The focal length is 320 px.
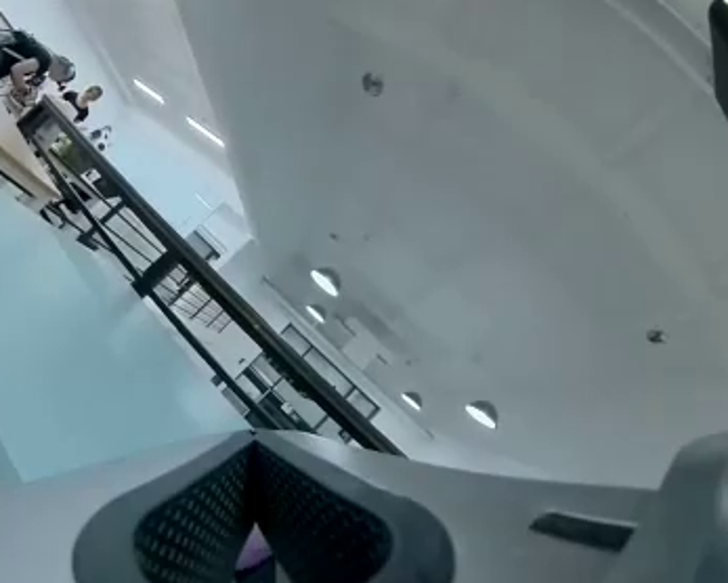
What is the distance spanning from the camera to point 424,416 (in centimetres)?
758.6

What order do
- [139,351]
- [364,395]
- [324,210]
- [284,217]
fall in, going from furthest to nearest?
[364,395]
[284,217]
[324,210]
[139,351]

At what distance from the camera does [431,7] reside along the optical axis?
6.630ft

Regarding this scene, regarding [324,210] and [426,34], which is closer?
[426,34]

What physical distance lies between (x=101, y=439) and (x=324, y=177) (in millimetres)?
4339

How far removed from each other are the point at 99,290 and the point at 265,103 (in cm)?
313.0

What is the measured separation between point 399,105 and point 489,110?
862mm

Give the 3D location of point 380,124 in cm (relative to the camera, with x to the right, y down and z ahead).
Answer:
(24.9, -173.1, 315.5)

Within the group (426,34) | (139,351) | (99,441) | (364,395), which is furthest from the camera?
(364,395)

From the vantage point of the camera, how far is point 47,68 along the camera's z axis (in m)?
1.31

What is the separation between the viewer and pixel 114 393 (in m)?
0.37

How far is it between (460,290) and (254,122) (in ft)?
10.92

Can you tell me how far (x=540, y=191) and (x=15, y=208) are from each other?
3441 millimetres

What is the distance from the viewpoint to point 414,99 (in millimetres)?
2764

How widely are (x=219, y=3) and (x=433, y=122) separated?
83.64 inches

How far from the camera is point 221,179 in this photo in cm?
581.2

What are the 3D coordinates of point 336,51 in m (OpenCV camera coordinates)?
(-0.127, -2.385, 2.704)

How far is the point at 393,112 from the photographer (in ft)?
9.76

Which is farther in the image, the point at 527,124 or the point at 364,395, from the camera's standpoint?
the point at 364,395

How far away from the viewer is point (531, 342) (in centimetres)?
419.4

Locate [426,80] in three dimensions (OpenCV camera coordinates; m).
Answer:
(0.655, -1.822, 2.559)

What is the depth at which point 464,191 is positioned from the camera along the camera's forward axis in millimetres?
3260

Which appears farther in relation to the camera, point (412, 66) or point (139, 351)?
point (412, 66)
